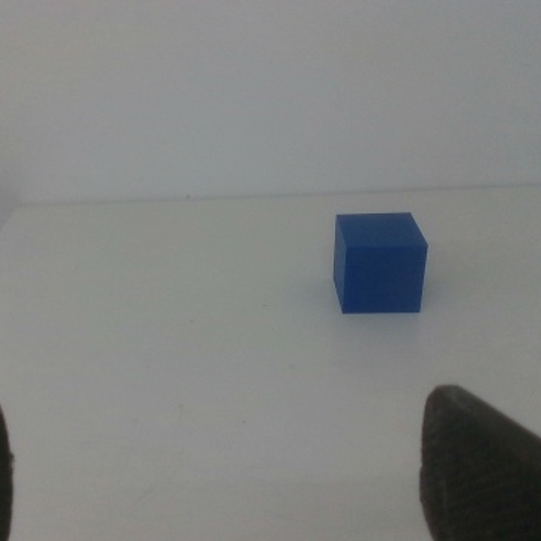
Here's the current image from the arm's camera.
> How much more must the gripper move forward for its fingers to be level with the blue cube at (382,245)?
313 mm.
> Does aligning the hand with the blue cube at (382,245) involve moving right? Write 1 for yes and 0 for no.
1
